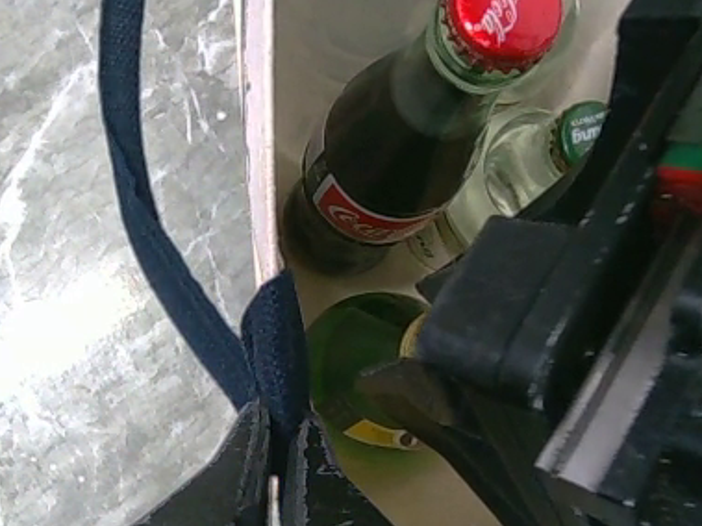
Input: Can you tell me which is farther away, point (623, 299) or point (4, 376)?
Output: point (4, 376)
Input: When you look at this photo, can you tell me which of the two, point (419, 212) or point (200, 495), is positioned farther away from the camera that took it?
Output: point (419, 212)
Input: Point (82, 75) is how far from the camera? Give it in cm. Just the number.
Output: 39
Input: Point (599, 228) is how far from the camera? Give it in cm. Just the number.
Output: 9
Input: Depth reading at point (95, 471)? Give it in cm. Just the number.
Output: 36
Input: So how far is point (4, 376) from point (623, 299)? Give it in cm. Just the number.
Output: 35
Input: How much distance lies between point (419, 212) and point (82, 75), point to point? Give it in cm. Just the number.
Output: 23
